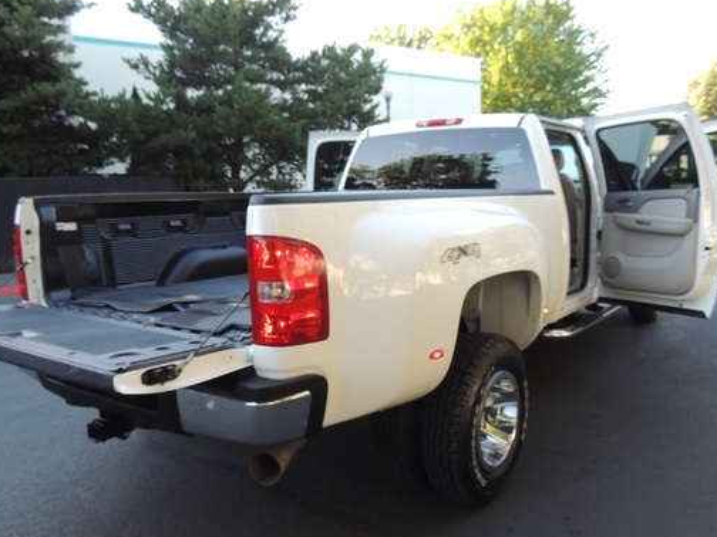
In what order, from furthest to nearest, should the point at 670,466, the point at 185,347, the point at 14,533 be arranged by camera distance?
the point at 670,466 → the point at 14,533 → the point at 185,347

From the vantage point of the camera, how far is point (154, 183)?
47.6ft

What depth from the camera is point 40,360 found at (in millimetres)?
2465

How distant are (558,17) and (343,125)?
25661 mm

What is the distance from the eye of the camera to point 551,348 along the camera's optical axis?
6.05 metres

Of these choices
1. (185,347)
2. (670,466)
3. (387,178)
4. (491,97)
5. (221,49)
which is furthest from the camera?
(491,97)

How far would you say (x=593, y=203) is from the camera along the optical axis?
4.90 meters

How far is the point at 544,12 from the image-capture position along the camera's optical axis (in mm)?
36497

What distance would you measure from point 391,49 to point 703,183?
907 inches

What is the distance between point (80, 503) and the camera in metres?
3.31

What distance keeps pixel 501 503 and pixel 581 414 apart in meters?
1.44

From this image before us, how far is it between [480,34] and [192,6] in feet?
85.4

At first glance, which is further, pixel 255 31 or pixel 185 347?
pixel 255 31

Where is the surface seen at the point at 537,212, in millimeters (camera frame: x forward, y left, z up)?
(3823, -1041, 328)

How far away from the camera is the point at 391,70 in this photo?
2555cm

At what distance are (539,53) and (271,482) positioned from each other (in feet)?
124

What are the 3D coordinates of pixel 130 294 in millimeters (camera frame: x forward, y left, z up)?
(3873, 1370, -158)

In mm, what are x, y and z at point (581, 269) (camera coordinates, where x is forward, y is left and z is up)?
(5012, -1701, -6)

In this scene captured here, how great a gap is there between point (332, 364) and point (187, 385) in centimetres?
54

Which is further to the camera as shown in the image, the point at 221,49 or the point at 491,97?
the point at 491,97

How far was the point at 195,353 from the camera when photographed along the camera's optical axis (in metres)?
2.27

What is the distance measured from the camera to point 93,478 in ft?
11.8

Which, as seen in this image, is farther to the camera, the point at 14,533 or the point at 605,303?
the point at 605,303
